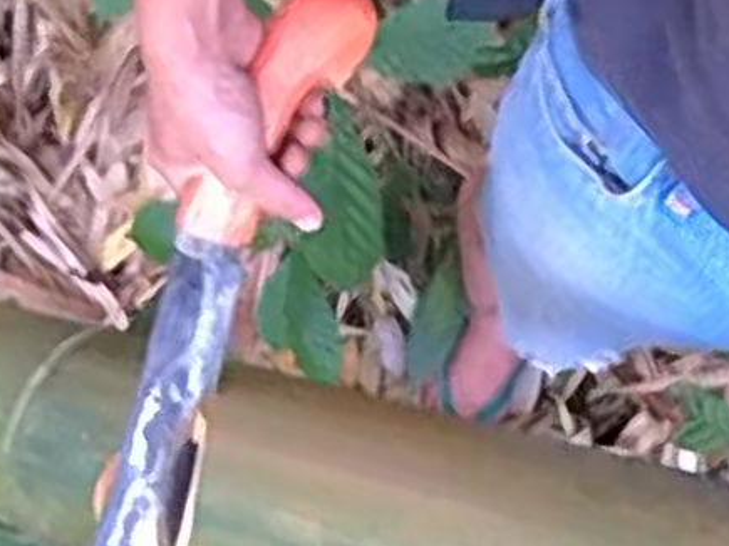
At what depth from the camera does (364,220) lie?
3.163 ft

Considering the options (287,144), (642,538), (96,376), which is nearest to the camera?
(642,538)

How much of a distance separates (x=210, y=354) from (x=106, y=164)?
3.371ft

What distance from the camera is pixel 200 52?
0.578m

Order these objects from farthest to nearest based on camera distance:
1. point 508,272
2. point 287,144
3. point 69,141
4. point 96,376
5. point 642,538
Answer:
point 69,141 → point 508,272 → point 96,376 → point 287,144 → point 642,538

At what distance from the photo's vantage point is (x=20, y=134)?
70.18 inches

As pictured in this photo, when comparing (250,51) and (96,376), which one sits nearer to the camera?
(250,51)

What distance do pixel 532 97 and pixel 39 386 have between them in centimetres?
33.3

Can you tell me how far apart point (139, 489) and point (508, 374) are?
0.758 metres

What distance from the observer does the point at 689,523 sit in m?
0.569

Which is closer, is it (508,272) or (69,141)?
(508,272)

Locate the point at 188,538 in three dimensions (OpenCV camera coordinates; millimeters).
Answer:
(-95, 143, 678)

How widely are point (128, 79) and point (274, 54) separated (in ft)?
3.350

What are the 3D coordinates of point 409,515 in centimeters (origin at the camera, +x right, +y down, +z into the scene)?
(2.2, 11.7, 61.2)

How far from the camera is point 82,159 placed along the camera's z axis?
1.718m

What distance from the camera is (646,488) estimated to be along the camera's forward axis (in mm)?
591

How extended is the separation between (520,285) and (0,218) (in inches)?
42.94

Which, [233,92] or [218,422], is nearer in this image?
[233,92]

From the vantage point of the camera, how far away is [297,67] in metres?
0.638

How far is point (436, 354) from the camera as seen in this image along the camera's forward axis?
1.377 m

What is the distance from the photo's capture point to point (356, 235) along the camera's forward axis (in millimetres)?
963

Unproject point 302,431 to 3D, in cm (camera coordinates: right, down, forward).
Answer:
(-3.3, 8.4, 66.6)

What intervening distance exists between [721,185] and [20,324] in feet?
1.497
